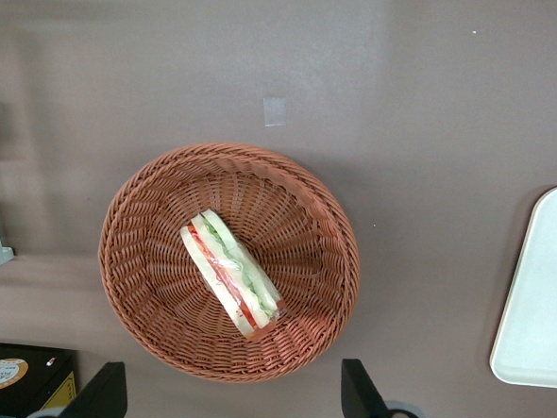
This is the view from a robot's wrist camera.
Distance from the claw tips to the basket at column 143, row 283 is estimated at 13.2 inches.
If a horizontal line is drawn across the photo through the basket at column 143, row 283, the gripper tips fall below it.
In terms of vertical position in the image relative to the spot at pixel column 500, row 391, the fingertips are further up.
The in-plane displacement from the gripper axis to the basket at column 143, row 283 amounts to 5.3 inches left and 2.5 inches down.
